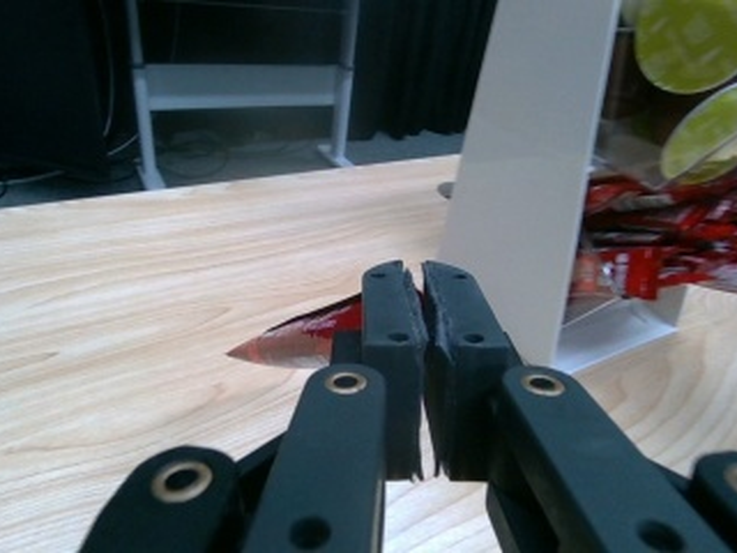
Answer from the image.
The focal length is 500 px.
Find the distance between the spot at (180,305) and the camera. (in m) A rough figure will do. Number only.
0.32
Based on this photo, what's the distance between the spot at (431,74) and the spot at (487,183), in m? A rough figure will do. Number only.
2.15
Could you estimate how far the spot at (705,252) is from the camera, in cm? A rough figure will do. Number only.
27
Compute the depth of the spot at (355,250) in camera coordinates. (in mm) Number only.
401
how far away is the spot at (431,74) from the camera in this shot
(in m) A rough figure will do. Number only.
2.28
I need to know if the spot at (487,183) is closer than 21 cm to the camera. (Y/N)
N
